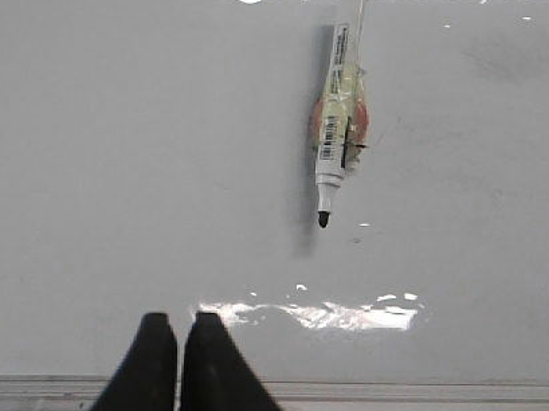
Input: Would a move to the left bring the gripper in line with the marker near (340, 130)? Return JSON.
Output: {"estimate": false}
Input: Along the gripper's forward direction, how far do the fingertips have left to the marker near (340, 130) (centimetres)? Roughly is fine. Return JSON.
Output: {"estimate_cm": 22}
